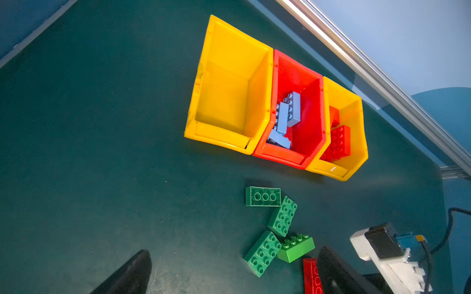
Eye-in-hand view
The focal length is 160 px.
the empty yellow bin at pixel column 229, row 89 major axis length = 18.9 centimeters
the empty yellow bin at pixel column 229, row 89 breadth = 12.4 centimeters
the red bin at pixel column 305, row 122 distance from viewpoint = 34.9 centimeters
